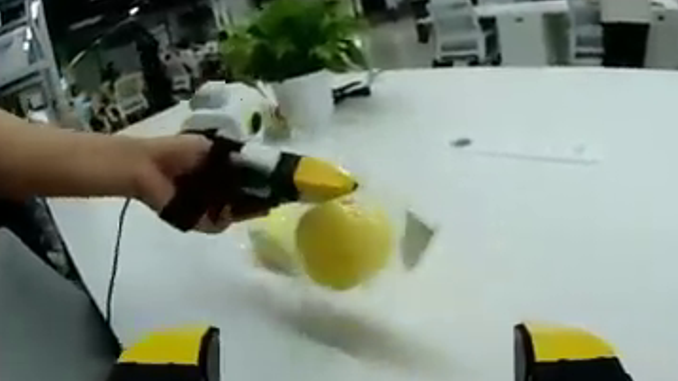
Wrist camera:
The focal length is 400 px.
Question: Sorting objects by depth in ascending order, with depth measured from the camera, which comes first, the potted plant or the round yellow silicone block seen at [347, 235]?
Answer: the round yellow silicone block

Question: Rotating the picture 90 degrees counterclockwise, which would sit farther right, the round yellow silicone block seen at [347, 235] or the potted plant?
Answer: the round yellow silicone block

